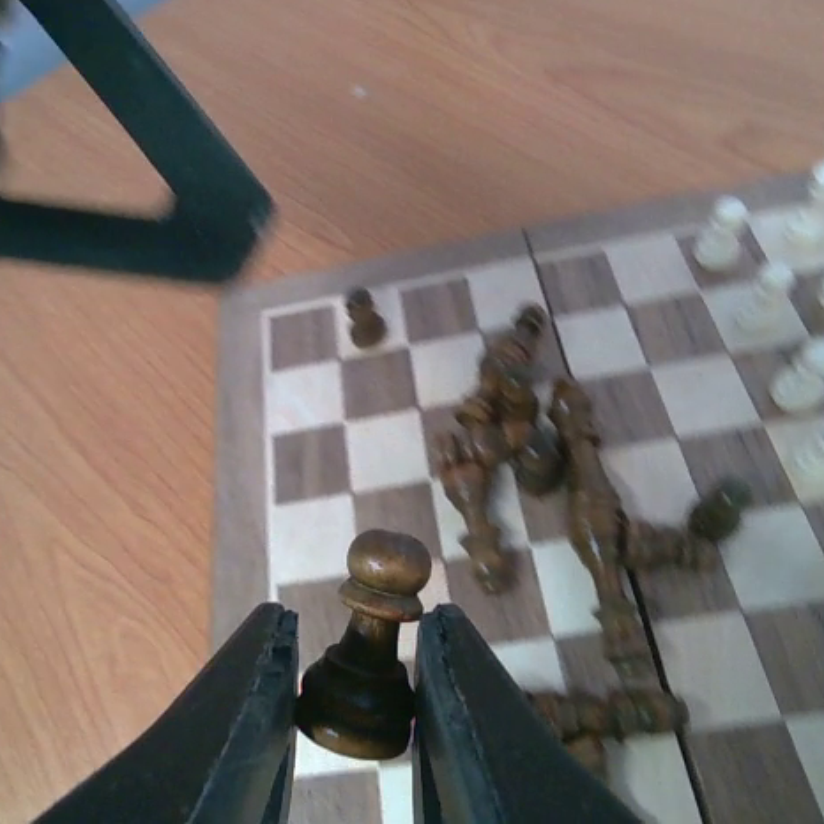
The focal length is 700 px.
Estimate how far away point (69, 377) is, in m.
0.35
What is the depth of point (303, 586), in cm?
24.4
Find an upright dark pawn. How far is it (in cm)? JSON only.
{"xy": [368, 655], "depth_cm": 8.8}
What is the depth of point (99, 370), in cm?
34.8
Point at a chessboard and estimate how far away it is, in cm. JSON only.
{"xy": [315, 462], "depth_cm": 26.8}
